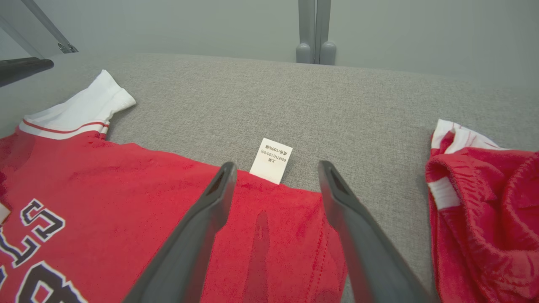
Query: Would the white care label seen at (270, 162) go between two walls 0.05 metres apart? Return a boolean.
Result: True
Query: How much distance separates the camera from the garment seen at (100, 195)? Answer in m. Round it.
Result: 0.17
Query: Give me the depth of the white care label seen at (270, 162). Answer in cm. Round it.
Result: 16
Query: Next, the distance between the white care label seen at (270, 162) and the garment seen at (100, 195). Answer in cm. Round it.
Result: 15
